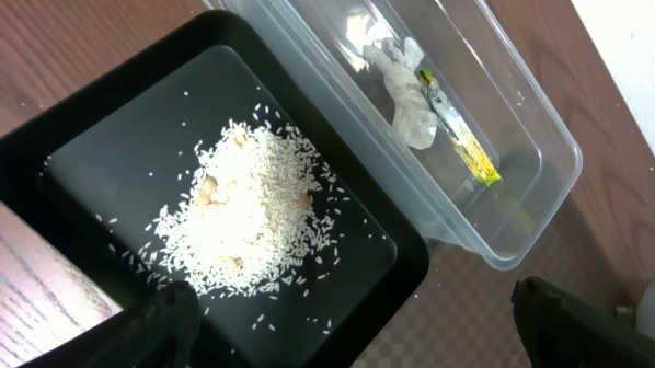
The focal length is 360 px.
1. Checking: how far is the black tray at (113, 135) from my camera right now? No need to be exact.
26 cm
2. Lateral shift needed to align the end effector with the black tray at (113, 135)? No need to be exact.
17 cm to the left
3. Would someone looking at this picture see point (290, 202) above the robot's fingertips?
yes
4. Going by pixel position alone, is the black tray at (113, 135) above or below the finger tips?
above
